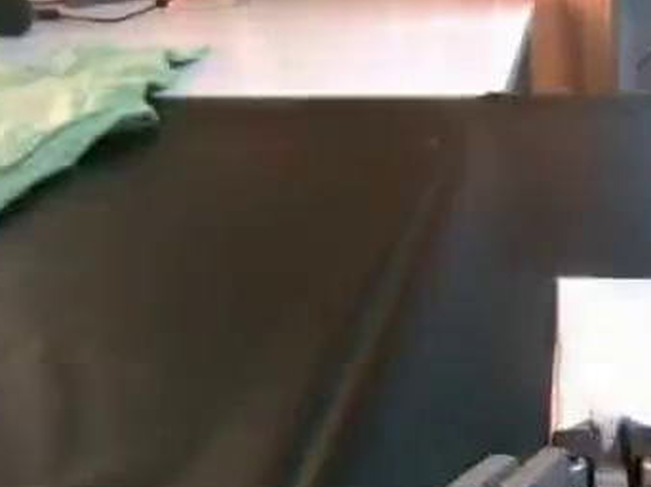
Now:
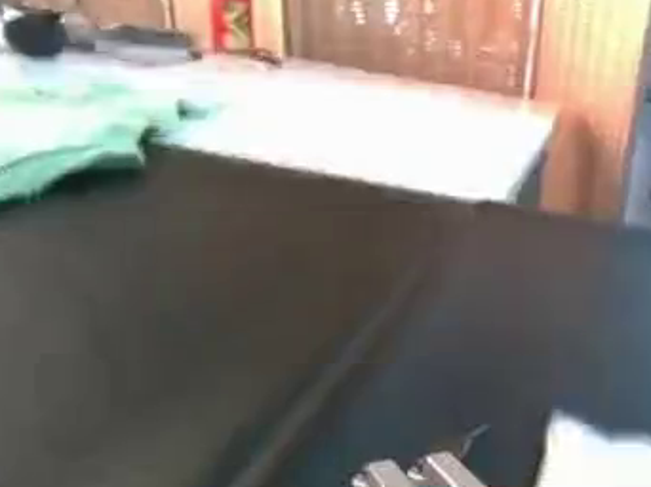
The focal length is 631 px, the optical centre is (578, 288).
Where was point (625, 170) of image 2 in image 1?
[611, 42]
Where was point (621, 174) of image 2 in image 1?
[608, 46]
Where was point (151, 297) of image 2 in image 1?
[216, 235]
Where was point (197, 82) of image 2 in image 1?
[173, 29]
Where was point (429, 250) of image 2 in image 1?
[448, 149]
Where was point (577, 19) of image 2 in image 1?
out of view
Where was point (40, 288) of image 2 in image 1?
[119, 244]
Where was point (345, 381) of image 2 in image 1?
[410, 273]
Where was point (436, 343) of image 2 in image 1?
[480, 229]
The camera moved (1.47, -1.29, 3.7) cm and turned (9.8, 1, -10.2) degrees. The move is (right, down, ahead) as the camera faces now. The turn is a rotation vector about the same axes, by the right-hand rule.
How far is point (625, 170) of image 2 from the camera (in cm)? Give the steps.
Match in image 1: (611, 42)
Lens distortion: small
With the camera's turn undone = (611, 42) rotated by (-9.8, -1, 10.2) degrees = (630, 167)
Parallax in x = 630 - 625 = 5 px, too small to triangulate
Depth ≈ 102.4 cm
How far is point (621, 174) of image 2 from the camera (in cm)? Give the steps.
Match in image 1: (608, 46)
Lens distortion: small
With the camera's turn undone = (608, 46) rotated by (-9.8, -1, 10.2) degrees = (627, 171)
Parallax in x = 627 - 621 = 6 px, too small to triangulate
Depth ≈ 102.7 cm
